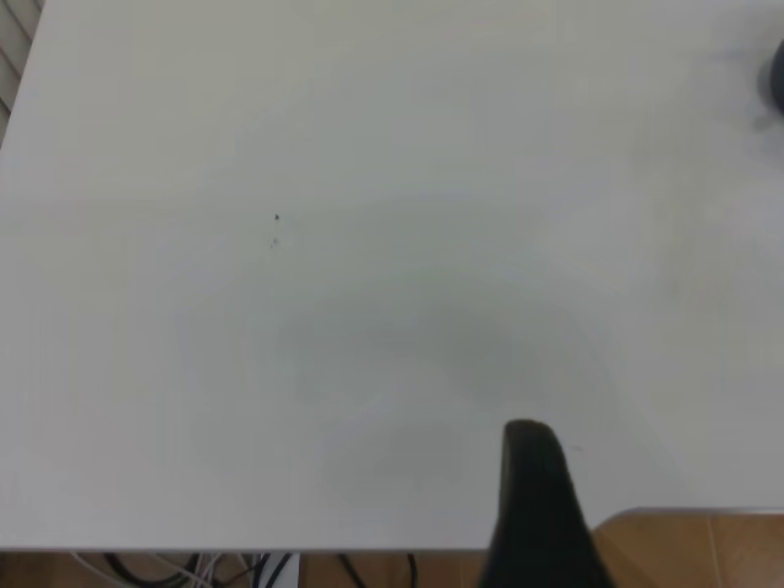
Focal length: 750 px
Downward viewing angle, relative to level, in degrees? 65°
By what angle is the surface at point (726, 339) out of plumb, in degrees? 90°
